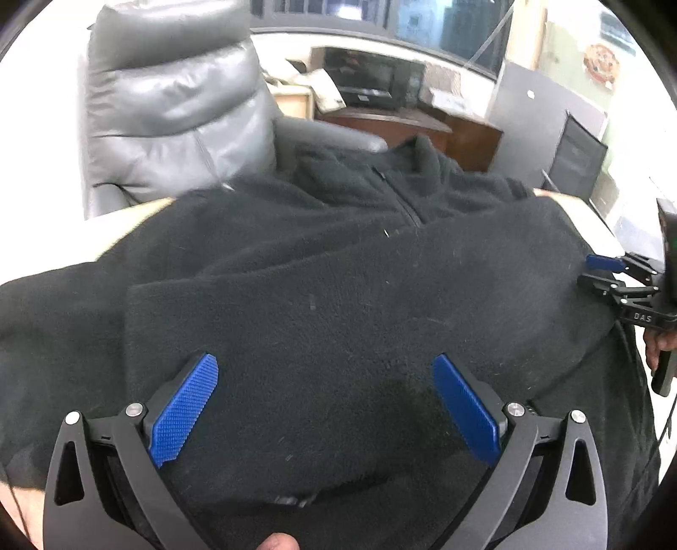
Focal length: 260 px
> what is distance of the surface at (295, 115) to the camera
About 0.882 metres.
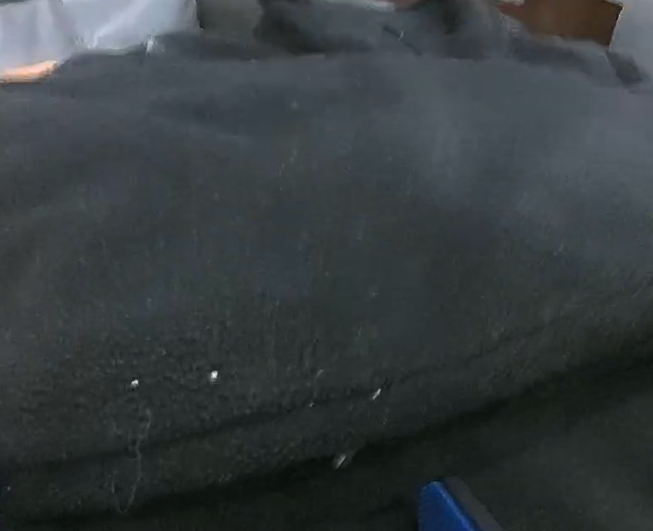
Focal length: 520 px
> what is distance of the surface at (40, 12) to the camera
About 0.593 metres.
